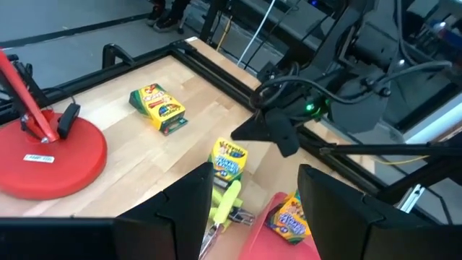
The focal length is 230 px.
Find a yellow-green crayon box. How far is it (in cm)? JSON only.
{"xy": [286, 220], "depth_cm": 41.9}
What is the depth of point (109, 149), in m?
0.42
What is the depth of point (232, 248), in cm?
39.2
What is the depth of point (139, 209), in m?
0.06
